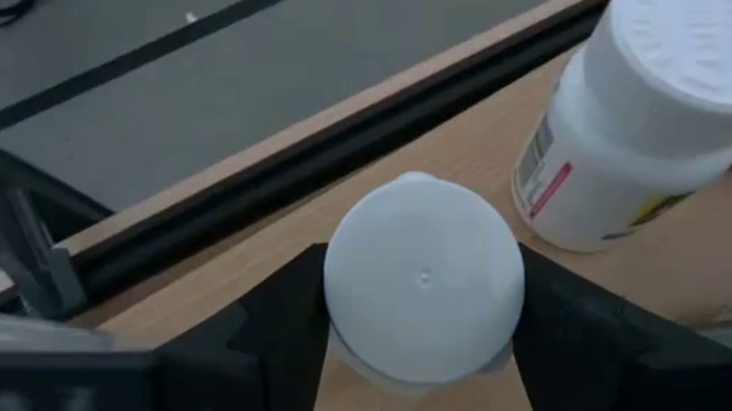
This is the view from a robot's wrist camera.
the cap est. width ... 3.7 centimeters
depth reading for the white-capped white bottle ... 8.6 centimeters
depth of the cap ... 8.4 centimeters
